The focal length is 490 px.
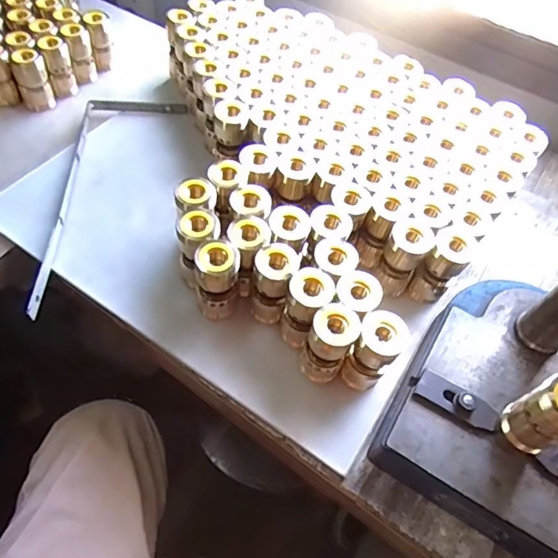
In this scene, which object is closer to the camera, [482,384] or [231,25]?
[482,384]

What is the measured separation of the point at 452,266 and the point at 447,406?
146 mm

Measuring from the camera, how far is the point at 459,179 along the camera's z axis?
1.776 ft

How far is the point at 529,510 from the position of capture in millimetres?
401

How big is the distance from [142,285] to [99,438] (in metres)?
0.19

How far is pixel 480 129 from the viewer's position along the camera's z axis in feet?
1.95

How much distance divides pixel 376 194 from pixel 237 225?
0.15 meters

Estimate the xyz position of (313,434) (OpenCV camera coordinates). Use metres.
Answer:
(0.033, 0.148, 0.465)

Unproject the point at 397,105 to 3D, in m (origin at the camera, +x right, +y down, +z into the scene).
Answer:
(0.146, -0.216, 0.608)

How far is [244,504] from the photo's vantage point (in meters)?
1.13

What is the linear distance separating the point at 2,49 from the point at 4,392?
0.75 m

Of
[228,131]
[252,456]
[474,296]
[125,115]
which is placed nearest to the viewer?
[474,296]

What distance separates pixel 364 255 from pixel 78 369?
0.83m

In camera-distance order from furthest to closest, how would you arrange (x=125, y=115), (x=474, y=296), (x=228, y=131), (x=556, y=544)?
(x=125, y=115), (x=228, y=131), (x=474, y=296), (x=556, y=544)

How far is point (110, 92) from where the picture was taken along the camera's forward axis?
0.75 metres

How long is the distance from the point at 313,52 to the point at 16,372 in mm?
922

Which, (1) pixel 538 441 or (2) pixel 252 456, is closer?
(1) pixel 538 441

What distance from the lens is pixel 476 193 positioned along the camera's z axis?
1.752ft

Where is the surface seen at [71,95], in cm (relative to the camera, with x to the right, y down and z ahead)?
(-30.2, -26.6, 70.2)

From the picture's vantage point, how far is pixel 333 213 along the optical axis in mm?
492

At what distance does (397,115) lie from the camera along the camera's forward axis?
0.60 m

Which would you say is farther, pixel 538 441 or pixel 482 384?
pixel 482 384

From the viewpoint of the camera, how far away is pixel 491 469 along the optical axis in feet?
1.36
